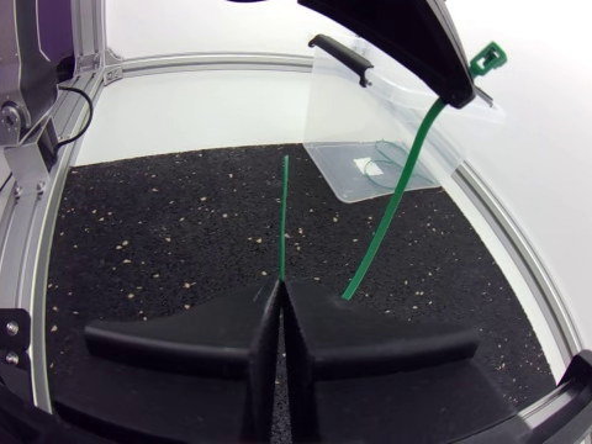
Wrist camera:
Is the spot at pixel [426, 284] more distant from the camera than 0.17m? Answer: Yes.
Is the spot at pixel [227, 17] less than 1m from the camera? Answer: Yes.
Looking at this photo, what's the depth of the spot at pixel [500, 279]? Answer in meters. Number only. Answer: 0.345
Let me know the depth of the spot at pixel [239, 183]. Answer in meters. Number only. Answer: 0.349
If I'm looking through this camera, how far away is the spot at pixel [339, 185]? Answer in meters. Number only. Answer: 0.385
